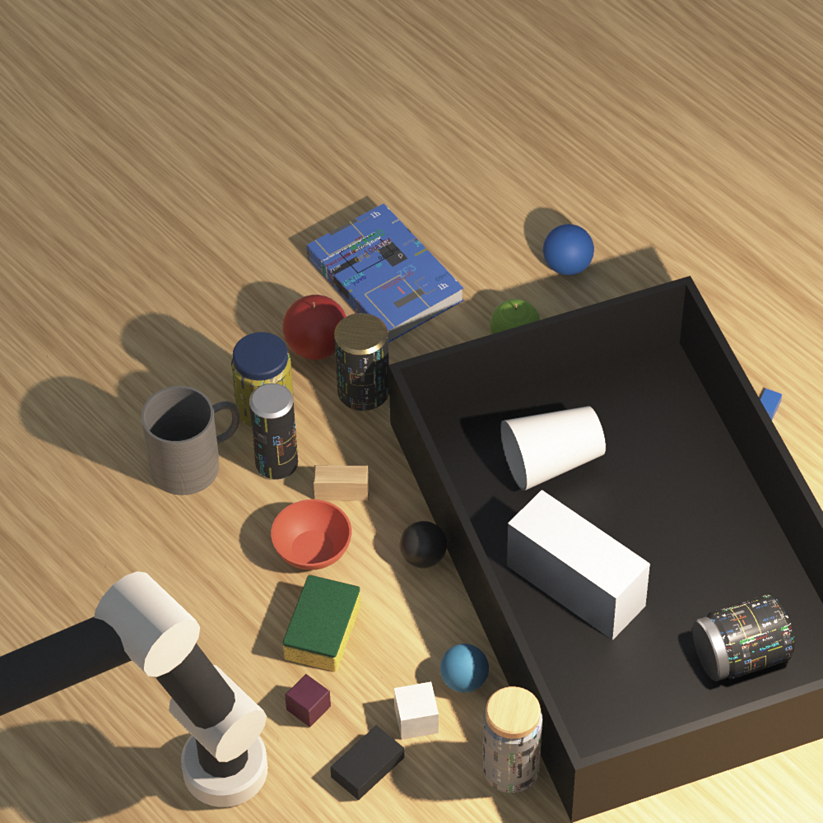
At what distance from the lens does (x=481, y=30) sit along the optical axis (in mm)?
3778

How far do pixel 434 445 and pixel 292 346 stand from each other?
0.294 meters

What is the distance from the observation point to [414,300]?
344.9cm

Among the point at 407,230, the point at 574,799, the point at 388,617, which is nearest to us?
the point at 574,799

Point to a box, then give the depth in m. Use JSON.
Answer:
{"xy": [367, 762], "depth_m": 3.042}

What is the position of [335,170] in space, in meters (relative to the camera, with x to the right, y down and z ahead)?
(-0.103, -0.325, 3.622)

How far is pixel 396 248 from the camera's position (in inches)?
137.93

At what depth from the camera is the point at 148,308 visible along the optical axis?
3.481 metres

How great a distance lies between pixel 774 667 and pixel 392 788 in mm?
473

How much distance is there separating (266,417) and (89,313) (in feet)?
1.268

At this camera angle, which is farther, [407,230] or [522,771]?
[407,230]

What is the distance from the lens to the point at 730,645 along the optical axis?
10.070 feet

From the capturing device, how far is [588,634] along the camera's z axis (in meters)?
3.168

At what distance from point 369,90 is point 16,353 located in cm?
64.1

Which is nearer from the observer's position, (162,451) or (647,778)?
(647,778)

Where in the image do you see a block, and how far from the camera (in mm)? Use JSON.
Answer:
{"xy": [577, 564], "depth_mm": 3119}

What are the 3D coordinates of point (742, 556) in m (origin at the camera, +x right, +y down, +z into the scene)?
(0.399, 0.175, 3.232)

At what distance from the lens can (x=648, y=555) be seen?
127.33 inches

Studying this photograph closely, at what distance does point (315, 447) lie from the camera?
3342 mm
